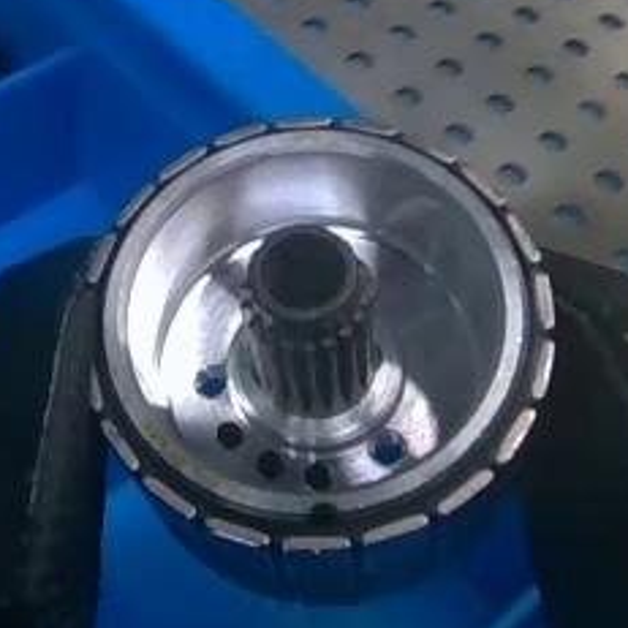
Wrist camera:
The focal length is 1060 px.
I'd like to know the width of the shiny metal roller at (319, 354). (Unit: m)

0.037 m or so.

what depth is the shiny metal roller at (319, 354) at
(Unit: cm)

The camera is 7.8 cm from the shiny metal roller at (319, 354).

